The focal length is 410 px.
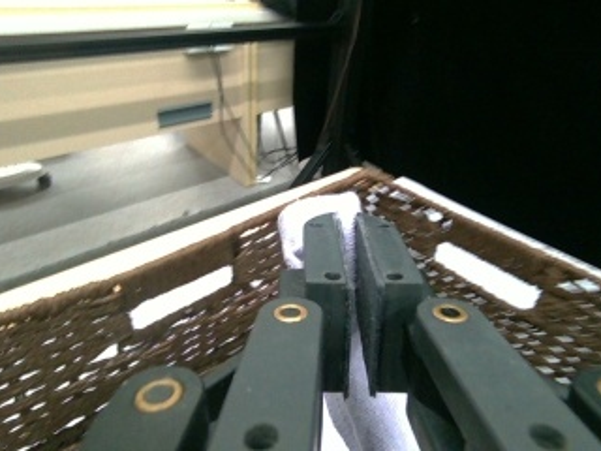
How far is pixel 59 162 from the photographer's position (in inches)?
77.26

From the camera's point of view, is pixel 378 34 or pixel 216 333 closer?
pixel 216 333

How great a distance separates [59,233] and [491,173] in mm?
1548

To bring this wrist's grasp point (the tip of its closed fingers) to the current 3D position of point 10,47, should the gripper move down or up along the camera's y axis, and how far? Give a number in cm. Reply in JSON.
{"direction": "up", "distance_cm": 39.2}

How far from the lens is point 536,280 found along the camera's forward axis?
0.283 m

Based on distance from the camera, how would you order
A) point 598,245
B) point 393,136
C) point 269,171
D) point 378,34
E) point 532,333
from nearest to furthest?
point 532,333 → point 598,245 → point 378,34 → point 393,136 → point 269,171

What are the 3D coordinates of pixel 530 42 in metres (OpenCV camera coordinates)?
(0.650, -0.518, 1.137)

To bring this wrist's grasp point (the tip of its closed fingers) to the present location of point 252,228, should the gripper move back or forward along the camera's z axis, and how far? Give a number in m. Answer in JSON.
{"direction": "forward", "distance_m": 0.193}

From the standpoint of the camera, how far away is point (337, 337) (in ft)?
0.271

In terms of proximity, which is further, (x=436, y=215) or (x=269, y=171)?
(x=269, y=171)

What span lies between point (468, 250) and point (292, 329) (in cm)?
28.3

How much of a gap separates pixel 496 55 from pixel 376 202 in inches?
43.62

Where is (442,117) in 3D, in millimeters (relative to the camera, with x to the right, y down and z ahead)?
(495, -377, 1415)

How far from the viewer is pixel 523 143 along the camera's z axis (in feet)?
4.041

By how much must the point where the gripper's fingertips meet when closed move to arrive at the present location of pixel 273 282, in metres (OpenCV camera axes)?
(-0.033, 0.040, 0.227)

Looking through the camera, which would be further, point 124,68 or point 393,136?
point 393,136

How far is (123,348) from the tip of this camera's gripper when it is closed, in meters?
0.214

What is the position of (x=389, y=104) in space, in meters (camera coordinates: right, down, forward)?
(0.346, -0.469, 1.574)

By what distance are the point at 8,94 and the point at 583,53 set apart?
1590 millimetres

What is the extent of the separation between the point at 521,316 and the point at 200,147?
198.2 cm

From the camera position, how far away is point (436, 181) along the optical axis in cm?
151.4

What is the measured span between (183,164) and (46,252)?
0.777 m

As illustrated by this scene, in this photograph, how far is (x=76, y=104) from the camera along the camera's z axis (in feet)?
4.252

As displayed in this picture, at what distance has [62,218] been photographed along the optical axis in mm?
1585

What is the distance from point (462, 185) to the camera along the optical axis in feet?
4.710

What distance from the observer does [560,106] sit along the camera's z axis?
44.23 inches

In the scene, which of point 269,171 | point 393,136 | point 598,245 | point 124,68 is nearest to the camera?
point 598,245
